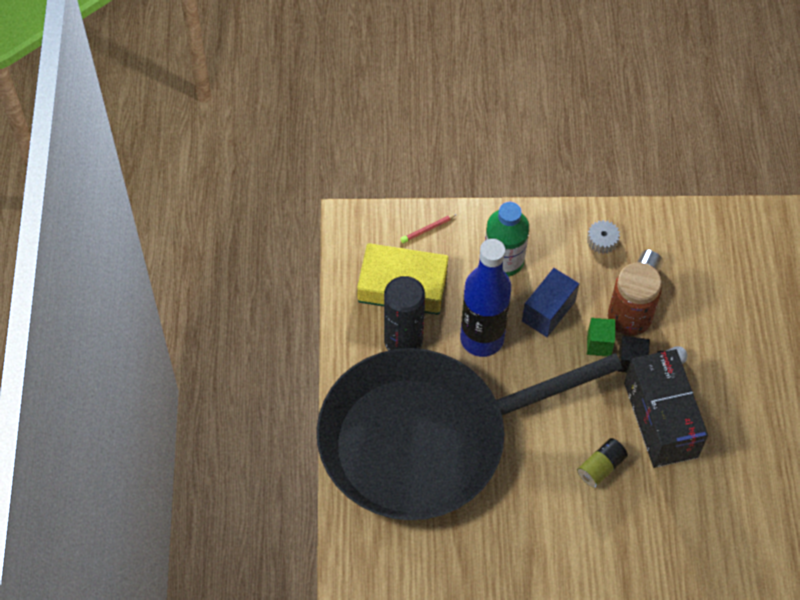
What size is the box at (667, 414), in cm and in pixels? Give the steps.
Actual size ≈ 14.2 cm
Edge pixels: (647, 355), (683, 460)
Apparent size = √((683 − 647)² + (460 − 355)²) = 111 px
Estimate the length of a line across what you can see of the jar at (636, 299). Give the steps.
Actual size ≈ 5.8 cm
Edge pixels: (613, 293), (656, 305)
Apparent size = √((656 − 613)² + (305 − 293)²) = 45 px
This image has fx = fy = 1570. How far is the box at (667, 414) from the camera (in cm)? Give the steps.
Distance = focal length × actual size / apparent size = 1570 × 14.2 / 111 = 200.8 cm
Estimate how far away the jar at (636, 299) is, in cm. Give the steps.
Distance = focal length × actual size / apparent size = 1570 × 5.8 / 45 = 202.4 cm
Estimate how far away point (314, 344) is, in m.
2.841
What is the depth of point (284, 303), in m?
2.882
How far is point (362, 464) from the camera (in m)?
2.030
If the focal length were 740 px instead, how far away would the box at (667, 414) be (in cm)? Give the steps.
Distance = focal length × actual size / apparent size = 740 × 14.2 / 111 = 94.7 cm
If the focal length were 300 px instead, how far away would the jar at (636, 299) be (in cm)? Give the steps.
Distance = focal length × actual size / apparent size = 300 × 5.8 / 45 = 38.7 cm
